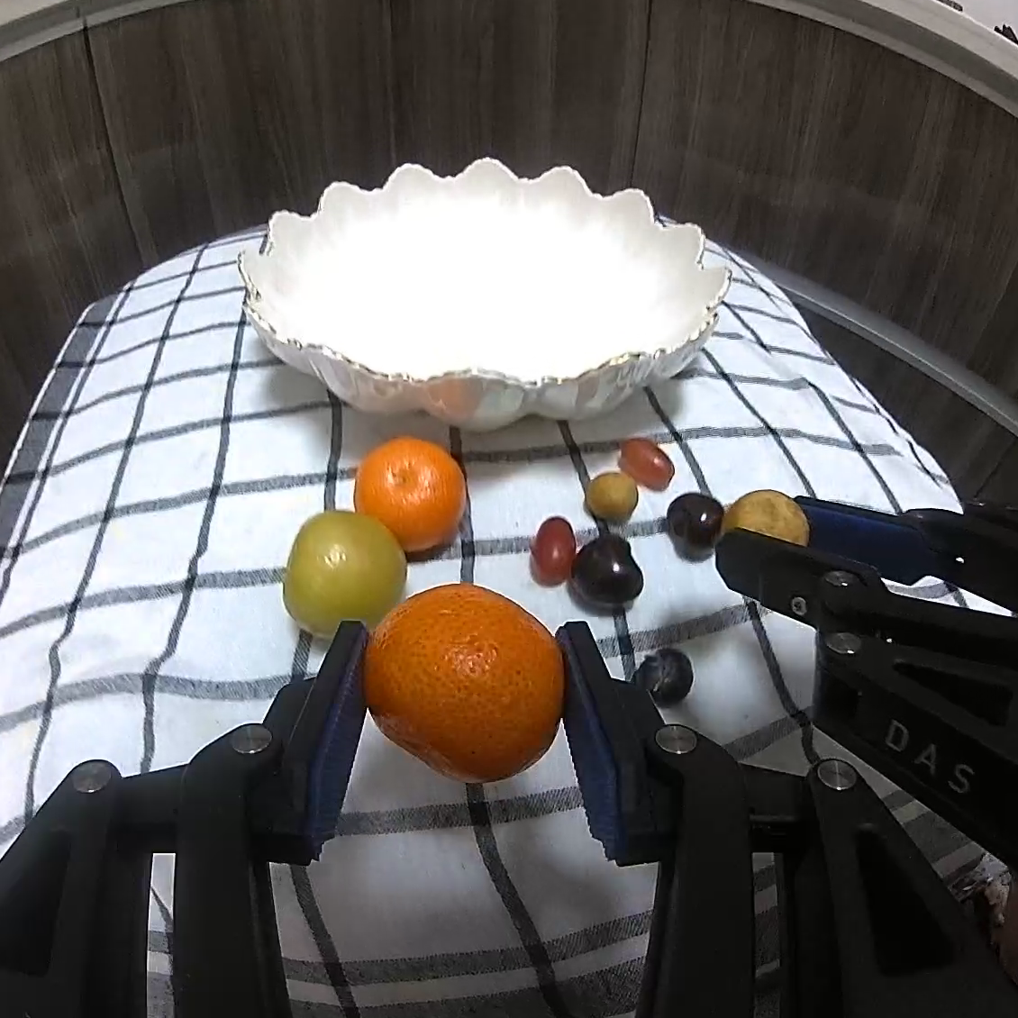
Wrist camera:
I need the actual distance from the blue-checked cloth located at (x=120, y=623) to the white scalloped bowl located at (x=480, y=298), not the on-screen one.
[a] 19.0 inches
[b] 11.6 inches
[b] 11.6 inches
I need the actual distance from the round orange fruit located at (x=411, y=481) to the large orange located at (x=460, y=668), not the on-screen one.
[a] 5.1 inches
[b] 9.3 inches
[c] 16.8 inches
[a] 5.1 inches
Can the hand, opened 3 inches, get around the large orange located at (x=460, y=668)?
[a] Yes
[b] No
[a] Yes
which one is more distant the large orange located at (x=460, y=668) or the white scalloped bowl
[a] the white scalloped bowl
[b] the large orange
[a] the white scalloped bowl
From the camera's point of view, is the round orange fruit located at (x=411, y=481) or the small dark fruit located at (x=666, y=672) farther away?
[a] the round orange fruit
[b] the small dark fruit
[a] the round orange fruit
